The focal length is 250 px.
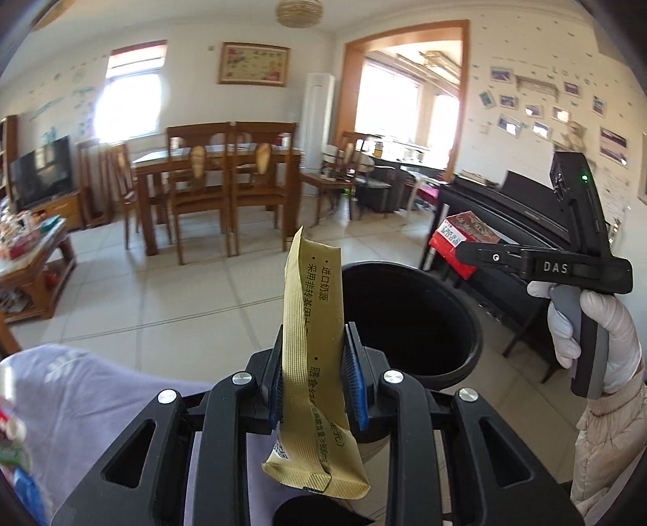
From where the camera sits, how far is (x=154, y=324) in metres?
1.122

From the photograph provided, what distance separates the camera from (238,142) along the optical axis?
1523 millimetres

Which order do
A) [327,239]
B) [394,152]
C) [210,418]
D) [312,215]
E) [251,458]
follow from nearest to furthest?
[210,418] → [251,458] → [327,239] → [312,215] → [394,152]

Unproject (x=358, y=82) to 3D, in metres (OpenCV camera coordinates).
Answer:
(0.597, -2.814, 2.922)

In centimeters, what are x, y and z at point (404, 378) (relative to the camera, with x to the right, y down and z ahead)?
(2.8, 3.5, 7.2)

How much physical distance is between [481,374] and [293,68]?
4011 mm

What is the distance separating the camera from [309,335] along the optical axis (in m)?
0.102

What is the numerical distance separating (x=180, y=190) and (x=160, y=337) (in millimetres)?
1044

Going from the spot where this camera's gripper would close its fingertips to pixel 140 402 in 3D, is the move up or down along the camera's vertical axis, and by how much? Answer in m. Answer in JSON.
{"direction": "down", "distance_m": 0.090}

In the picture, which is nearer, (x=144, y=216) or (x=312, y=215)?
(x=144, y=216)

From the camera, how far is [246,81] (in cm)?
255.4

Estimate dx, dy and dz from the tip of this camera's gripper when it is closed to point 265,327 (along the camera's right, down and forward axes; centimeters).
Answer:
(-26.7, 25.3, 110.4)

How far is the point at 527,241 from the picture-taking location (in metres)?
0.992

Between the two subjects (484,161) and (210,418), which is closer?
(210,418)

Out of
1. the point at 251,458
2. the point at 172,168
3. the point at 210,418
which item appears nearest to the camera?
the point at 210,418

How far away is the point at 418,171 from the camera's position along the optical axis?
3.384 meters

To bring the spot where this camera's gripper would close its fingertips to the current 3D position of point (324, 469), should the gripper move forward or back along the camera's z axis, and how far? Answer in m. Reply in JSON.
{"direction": "back", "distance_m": 0.056}

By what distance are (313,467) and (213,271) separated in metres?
1.689

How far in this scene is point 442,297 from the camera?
16.84 inches

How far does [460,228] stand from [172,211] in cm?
174.2

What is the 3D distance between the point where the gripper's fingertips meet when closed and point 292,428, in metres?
0.056

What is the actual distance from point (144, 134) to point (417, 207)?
13.552 feet

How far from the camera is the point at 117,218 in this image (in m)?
2.275

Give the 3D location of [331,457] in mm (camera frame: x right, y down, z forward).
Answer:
(5, 72, 77)

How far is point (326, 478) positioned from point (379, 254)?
7.012 feet

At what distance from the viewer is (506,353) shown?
1141 mm
